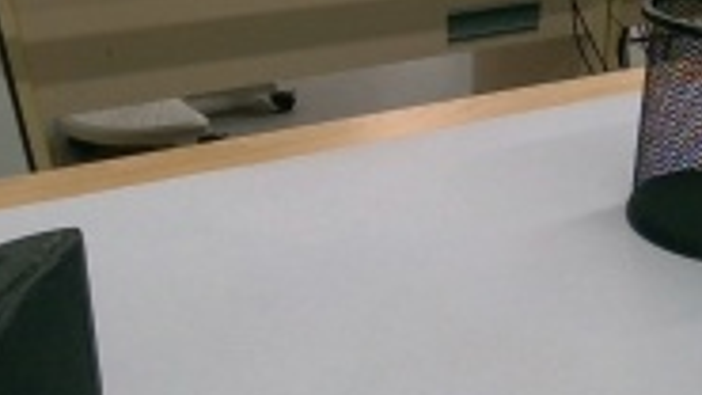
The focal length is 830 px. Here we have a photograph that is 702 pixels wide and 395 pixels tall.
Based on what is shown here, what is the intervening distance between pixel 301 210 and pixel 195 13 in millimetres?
1133

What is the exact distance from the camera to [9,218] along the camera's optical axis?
1.372 feet

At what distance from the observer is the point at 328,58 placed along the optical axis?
62.41 inches

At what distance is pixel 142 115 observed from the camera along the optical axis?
6.701 feet

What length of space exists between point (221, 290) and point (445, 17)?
4.459 feet

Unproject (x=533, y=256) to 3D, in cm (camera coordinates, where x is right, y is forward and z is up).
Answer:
(8.0, 35.7, -2.6)

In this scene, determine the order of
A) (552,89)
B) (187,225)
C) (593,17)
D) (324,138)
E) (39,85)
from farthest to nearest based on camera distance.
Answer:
1. (593,17)
2. (39,85)
3. (552,89)
4. (324,138)
5. (187,225)

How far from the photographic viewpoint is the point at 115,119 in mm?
2052

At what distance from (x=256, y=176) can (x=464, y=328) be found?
18.0cm

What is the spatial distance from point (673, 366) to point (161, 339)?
18.9 cm

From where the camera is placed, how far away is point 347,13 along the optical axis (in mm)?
1557

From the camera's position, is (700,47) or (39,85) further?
(39,85)

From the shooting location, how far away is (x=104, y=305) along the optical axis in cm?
34.2

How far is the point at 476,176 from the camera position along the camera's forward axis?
43.6 centimetres

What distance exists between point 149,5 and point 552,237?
1.199 metres

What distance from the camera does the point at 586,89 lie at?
598mm

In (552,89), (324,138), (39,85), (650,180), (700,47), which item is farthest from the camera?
(39,85)

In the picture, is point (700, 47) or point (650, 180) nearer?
point (700, 47)

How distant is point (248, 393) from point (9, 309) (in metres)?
0.218

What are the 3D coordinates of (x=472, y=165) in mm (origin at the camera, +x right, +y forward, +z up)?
(67, 450, 18)

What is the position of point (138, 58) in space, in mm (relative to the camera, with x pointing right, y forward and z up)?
(-370, 1467, 242)

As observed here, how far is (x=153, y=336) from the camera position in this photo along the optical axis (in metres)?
0.321

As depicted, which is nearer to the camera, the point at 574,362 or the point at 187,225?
the point at 574,362
